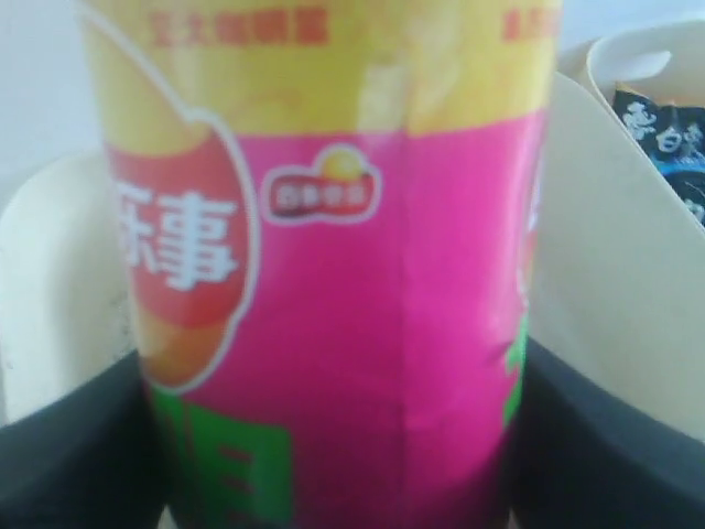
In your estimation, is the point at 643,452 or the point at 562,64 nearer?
the point at 643,452

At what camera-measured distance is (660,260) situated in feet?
1.150

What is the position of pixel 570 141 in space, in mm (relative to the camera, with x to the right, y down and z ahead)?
(160, -71, 396)

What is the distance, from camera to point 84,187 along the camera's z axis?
0.320 meters

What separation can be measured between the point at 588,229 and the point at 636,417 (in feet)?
1.130

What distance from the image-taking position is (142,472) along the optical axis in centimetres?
9.0

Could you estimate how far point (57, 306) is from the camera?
30.2 centimetres

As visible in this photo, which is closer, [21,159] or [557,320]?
[21,159]

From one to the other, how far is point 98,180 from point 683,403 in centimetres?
39.3

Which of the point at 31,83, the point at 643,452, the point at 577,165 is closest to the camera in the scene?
the point at 643,452

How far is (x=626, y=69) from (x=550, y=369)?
42.6 centimetres

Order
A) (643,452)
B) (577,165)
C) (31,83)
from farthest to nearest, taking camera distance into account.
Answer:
(577,165)
(31,83)
(643,452)

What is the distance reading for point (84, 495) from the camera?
0.074 metres

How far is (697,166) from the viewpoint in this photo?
36.6 centimetres

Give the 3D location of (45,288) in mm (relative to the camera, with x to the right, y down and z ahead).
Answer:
(-164, 26, 295)

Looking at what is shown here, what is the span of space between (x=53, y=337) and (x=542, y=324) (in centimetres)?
33.1

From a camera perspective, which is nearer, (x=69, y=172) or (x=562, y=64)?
(x=69, y=172)

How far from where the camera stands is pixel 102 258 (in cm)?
34.8

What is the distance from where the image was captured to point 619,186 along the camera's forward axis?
0.366 m

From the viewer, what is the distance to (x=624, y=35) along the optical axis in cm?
40.8

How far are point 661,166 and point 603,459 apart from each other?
35.6 centimetres

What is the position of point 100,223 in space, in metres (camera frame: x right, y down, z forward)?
(-0.151, -0.010, 0.330)
